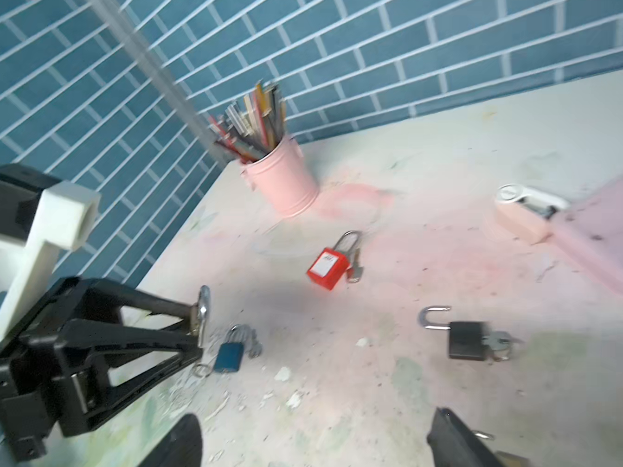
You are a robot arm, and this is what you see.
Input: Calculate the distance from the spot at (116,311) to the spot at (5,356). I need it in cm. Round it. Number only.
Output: 7
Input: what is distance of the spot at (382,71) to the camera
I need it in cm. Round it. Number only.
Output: 57
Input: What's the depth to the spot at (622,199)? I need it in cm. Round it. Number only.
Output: 27
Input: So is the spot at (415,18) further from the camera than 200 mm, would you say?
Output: Yep.
